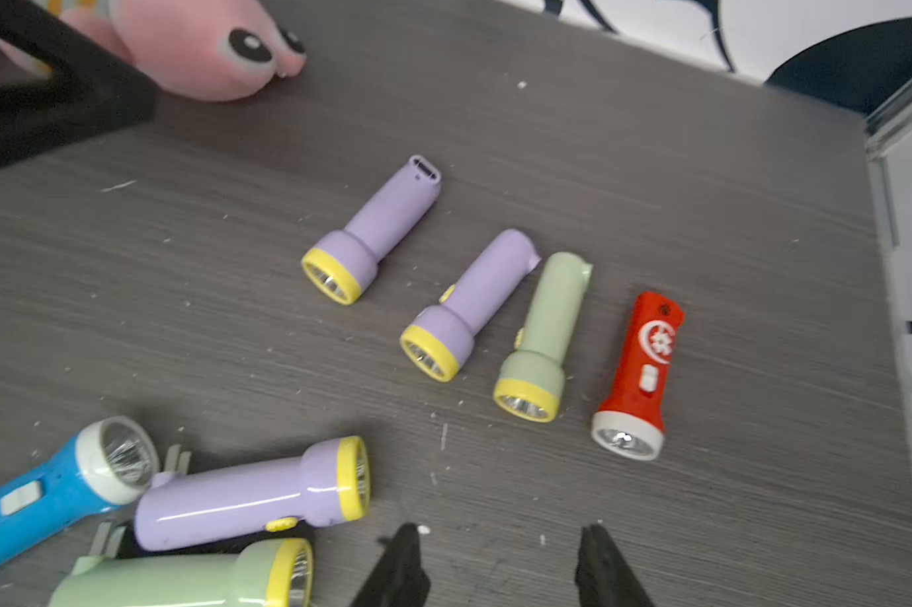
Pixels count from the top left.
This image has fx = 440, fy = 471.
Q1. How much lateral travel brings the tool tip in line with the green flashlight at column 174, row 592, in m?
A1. Looks like 0.177 metres to the left.

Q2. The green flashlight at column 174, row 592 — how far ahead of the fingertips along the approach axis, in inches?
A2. 3.1 inches more.

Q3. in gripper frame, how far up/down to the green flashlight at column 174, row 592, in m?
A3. Move the gripper 0.147 metres down.

